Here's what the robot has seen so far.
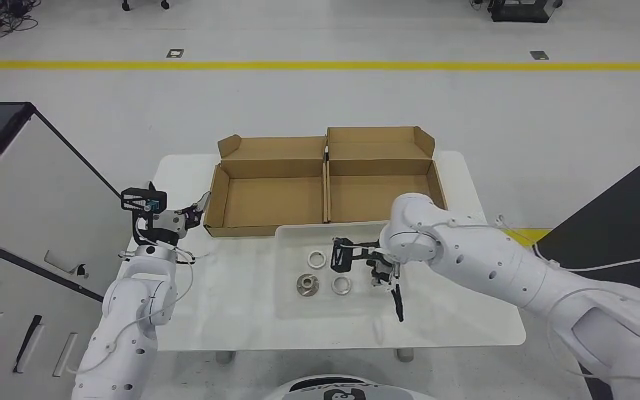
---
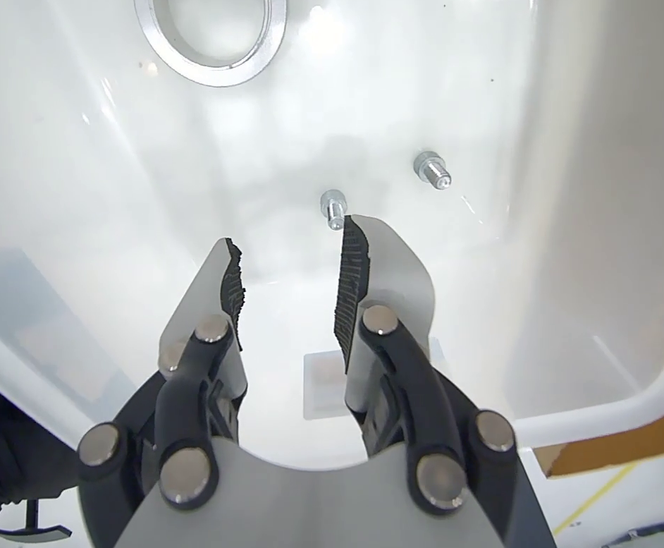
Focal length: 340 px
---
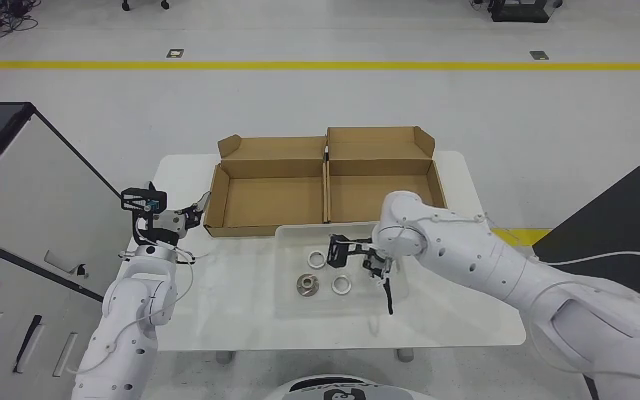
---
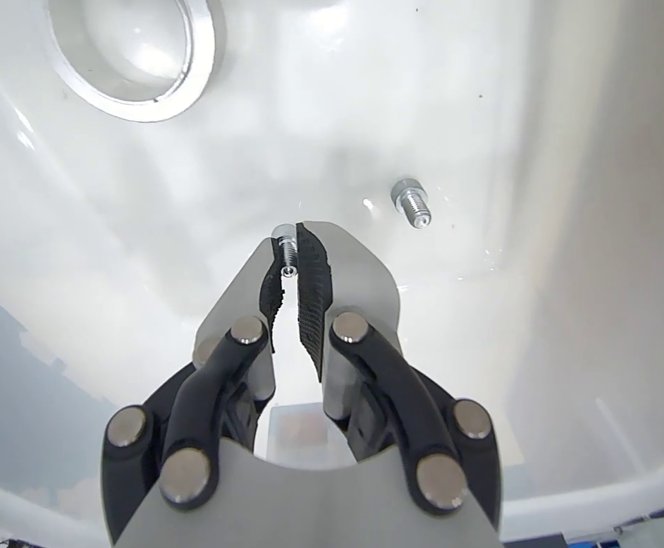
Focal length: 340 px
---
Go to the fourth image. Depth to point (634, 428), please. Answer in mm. ~100 mm.
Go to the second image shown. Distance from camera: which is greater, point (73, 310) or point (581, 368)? Point (73, 310).
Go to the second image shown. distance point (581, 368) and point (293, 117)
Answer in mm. ~151 mm.
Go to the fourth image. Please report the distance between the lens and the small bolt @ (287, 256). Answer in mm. ~125 mm.
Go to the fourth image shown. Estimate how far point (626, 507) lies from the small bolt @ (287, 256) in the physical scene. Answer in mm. ~132 mm.
